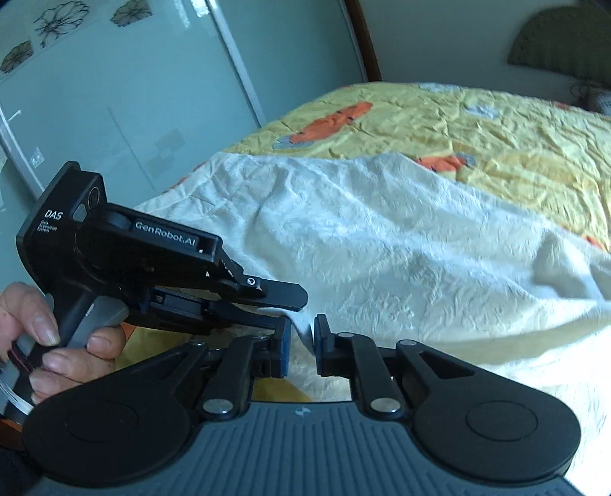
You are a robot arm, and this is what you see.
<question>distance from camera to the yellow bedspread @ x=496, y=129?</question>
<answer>31.3 cm.</answer>
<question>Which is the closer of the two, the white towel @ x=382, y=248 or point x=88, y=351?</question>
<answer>Point x=88, y=351.</answer>
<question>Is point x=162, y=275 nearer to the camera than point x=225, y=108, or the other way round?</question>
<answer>Point x=162, y=275.</answer>
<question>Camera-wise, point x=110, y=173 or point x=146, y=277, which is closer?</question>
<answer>Point x=146, y=277.</answer>
